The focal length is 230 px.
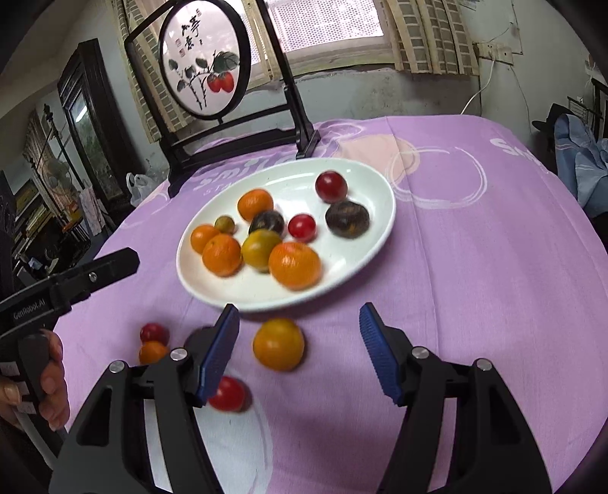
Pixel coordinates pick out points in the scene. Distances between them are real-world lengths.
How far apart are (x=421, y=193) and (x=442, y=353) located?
0.609ft

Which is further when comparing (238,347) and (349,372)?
(238,347)

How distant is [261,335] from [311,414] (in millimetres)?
67

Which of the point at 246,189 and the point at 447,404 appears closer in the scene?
the point at 447,404

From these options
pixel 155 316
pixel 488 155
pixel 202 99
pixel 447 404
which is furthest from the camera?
pixel 202 99

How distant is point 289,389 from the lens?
147 mm

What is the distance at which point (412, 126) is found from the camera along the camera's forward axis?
1.213 ft

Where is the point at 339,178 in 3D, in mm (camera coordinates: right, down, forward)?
(44, -82, 263)

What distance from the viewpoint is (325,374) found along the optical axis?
0.488ft

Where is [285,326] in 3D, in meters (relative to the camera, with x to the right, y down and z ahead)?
(-0.011, 0.055, 0.156)

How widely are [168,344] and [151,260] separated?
17.3 centimetres

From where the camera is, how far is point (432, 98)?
72.6cm

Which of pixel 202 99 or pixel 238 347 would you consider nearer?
pixel 238 347

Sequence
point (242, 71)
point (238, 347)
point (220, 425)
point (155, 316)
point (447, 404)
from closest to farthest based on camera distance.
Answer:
1. point (447, 404)
2. point (220, 425)
3. point (238, 347)
4. point (155, 316)
5. point (242, 71)

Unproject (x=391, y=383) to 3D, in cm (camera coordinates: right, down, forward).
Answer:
(3.3, 5.0, 7.0)

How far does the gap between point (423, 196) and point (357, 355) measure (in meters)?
0.191

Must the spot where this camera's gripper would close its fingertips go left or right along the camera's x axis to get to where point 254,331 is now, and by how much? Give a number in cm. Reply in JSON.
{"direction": "left", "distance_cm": 4.1}

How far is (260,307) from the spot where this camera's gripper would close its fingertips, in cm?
4.6

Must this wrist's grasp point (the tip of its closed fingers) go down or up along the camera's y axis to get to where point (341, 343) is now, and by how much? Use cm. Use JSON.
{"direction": "down", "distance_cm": 3.5}

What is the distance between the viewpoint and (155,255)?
32.1 centimetres

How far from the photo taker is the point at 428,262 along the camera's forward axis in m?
0.184

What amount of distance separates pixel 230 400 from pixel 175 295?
15.8 centimetres

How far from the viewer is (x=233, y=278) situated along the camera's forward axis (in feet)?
0.764

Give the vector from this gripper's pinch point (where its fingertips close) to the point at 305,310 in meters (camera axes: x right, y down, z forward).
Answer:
(0.003, 0.016, 0.063)

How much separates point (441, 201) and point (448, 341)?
0.159 metres

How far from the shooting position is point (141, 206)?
19.00 inches

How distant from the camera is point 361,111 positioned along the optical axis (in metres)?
0.872
